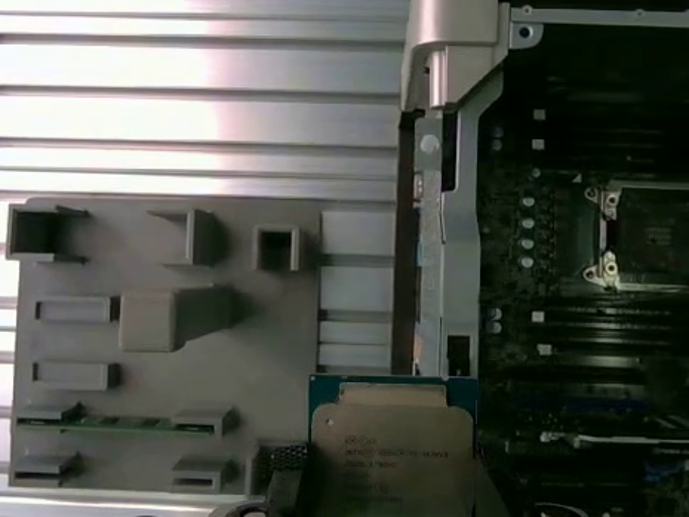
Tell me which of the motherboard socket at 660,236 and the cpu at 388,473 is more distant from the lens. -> The motherboard socket.
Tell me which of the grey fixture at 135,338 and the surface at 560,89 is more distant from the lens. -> The surface at 560,89.
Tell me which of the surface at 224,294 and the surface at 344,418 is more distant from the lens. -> The surface at 224,294.
